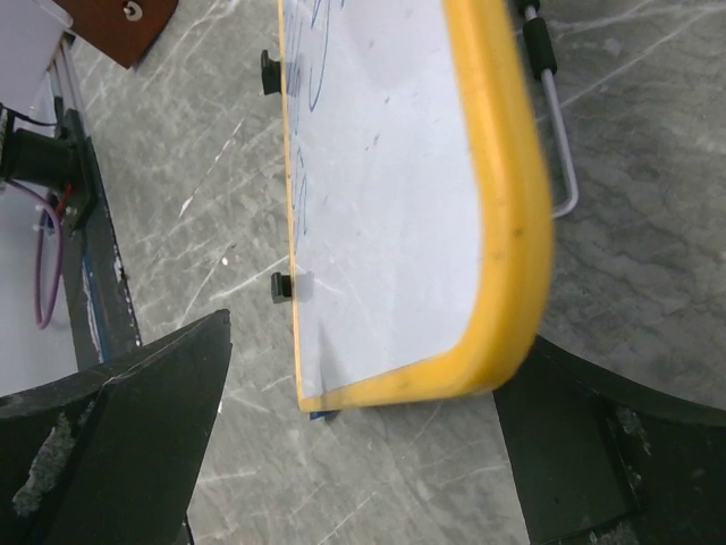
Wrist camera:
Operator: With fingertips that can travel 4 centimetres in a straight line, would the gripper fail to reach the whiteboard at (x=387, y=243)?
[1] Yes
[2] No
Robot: 1
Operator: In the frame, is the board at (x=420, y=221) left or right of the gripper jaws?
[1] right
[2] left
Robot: 1
